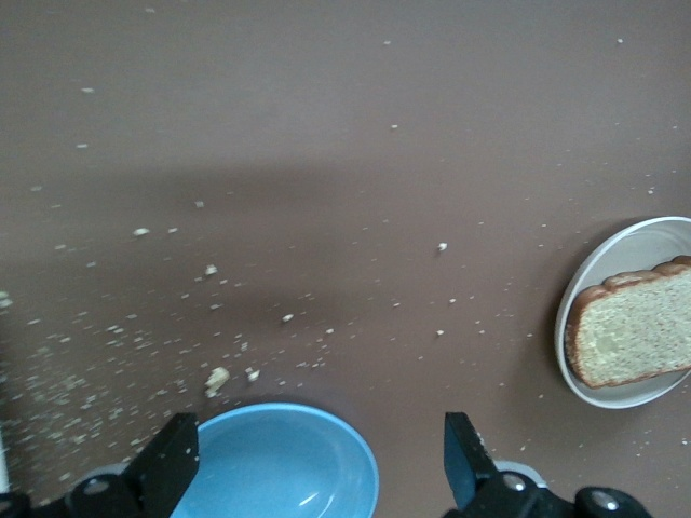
Give me the range from the camera to the blue plate seen at (259, 474). Give it in centimeters. 36.5
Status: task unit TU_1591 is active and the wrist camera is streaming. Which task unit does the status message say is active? TU_1591
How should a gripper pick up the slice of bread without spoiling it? Gently, without squeezing it
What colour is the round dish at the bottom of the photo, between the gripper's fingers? Light blue
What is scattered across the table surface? Small pale crumbs
